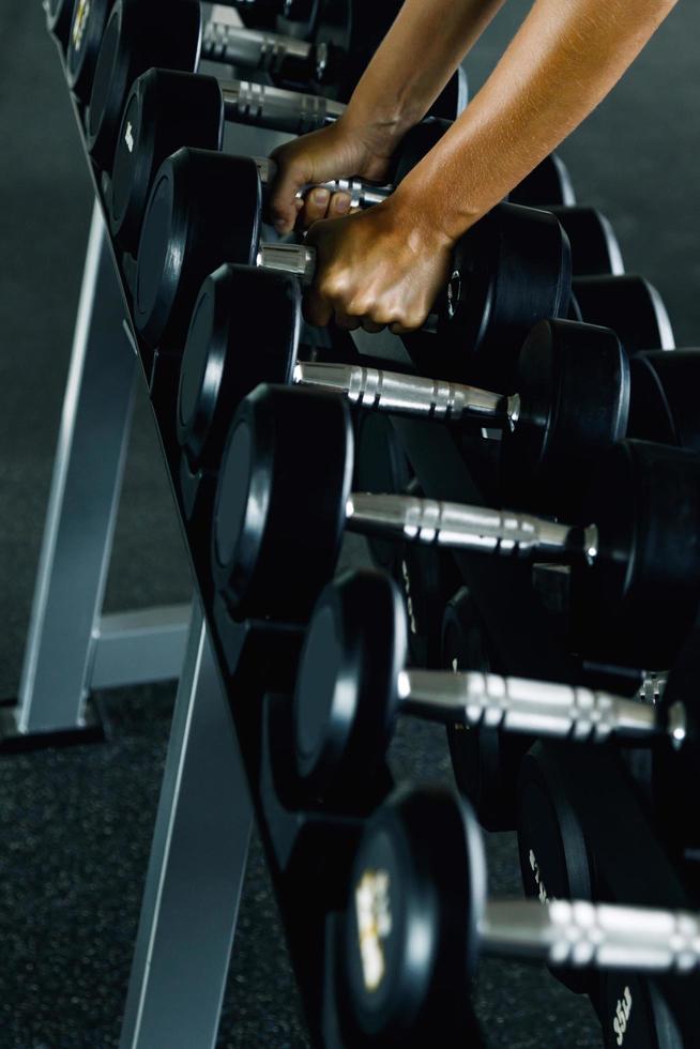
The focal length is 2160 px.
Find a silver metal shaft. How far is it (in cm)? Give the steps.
Location: (533, 707)
Opposite edges: (398, 689), (685, 728)
Apparent size = sqrt((685 - 398)^2 + (728 - 689)^2) = 290 px
Real size ≈ 14.3 cm
Depth = focal length * real size / apparent size = 2160 * 14.3 / 290 = 106.5 cm
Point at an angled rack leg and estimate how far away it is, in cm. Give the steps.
Location: (79, 503)
Opposite edges: (49, 730), (96, 208)
Apparent size = sqrt((96 - 49)^2 + (730 - 208)^2) = 524 px
Real size ≈ 47.9 cm
Depth = focal length * real size / apparent size = 2160 * 47.9 / 524 = 197.5 cm
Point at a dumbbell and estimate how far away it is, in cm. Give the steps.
Location: (233, 236)
Opposite edges: (143, 232), (567, 280)
Apparent size = sqrt((567 - 143)^2 + (280 - 232)^2) = 427 px
Real size ≈ 26.1 cm
Depth = focal length * real size / apparent size = 2160 * 26.1 / 427 = 132.0 cm
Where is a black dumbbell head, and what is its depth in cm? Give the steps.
Location: (552, 846)
Opposite edges: (533, 747), (580, 991)
Apparent size = sqrt((580 - 533)^2 + (991 - 747)^2) = 248 px
Real size ≈ 13.6 cm
Depth = focal length * real size / apparent size = 2160 * 13.6 / 248 = 118.5 cm
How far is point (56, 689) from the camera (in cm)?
205.2
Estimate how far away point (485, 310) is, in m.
1.312
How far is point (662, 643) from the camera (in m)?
1.153
